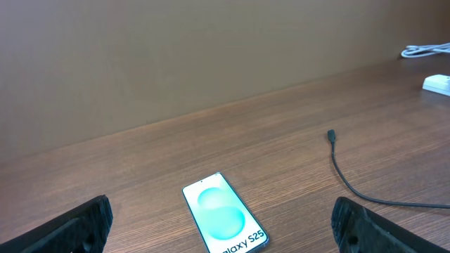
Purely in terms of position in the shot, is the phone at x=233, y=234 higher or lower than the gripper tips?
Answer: lower
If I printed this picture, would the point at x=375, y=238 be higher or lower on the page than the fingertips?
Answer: lower
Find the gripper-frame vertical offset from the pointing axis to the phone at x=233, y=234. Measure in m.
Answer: 0.164 m down
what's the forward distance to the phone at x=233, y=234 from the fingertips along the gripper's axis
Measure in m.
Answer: ~0.118 m
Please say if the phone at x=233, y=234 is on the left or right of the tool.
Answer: right
